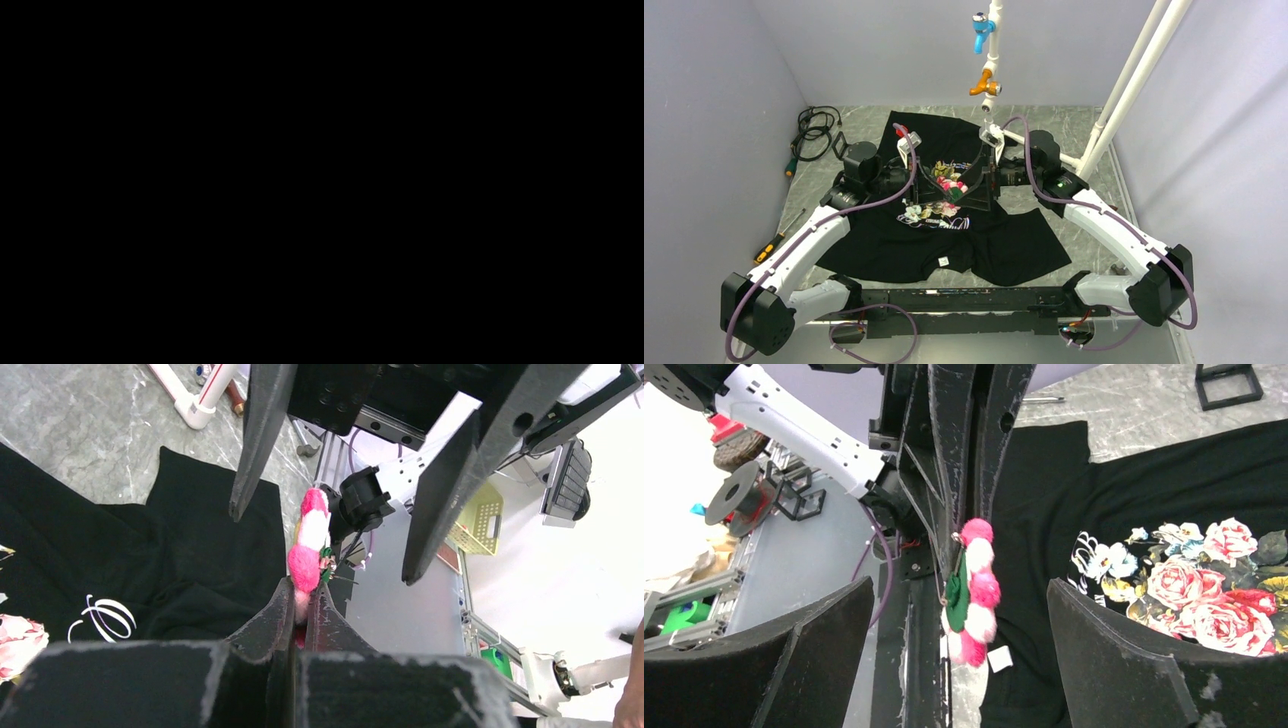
* **sideways alignment to the brooch at pixel [972, 591]:** 0.2 in to the right
